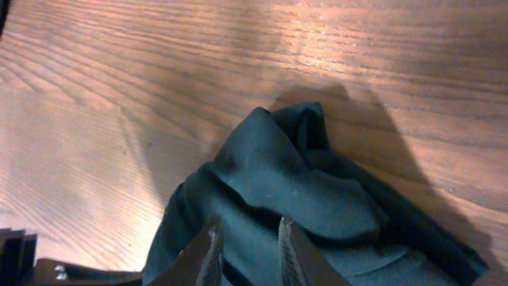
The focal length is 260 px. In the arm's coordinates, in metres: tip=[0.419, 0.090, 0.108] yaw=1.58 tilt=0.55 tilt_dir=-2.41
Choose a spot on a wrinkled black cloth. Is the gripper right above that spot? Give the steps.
Wrinkled black cloth: at (275, 175)
Spot straight below the gripper: (288, 202)
Error right in the picture: about -0.008 m
Error up in the picture: about 0.015 m
Picture right, in the arm's axes = (cos(yaw), sin(yaw)) = (cos(1.58), sin(1.58)) = (-0.009, 1.000)
Picture up, in the arm's axes = (-sin(yaw), cos(yaw)) = (-1.000, -0.009)
Move = error right * picture right + error up * picture up = -0.008 * (-0.009, 1.000) + 0.015 * (-1.000, -0.009) = (-0.015, -0.008) m
Goal = tip + move = (0.419, 0.090) + (-0.015, -0.008) = (0.404, 0.082) m
Length of the move = sqrt((-0.015)^2 + (-0.008)^2) = 0.017 m
Lined up (within 0.02 m)? 0.017 < 0.02, so yes
